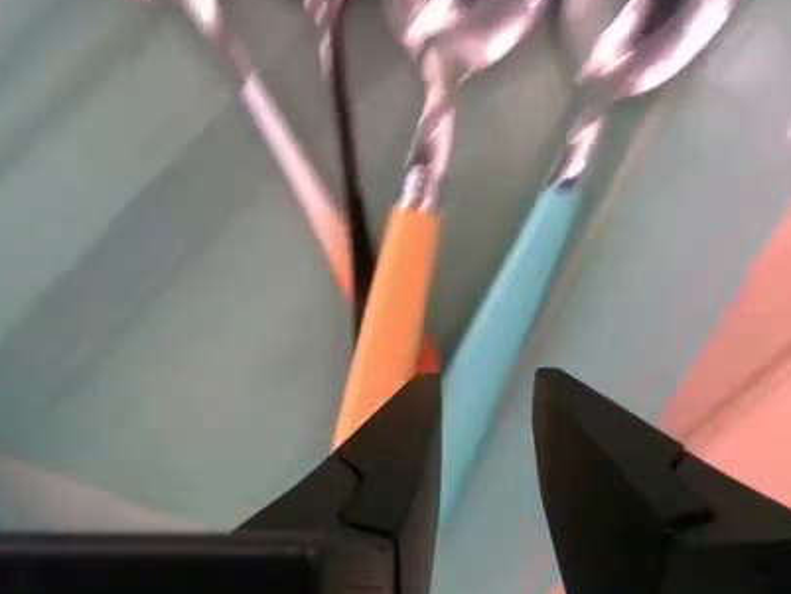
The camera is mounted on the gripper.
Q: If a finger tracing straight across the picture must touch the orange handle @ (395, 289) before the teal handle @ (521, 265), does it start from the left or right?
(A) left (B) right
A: (A)
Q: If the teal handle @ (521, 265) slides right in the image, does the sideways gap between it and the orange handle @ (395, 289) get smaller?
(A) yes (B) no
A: (B)
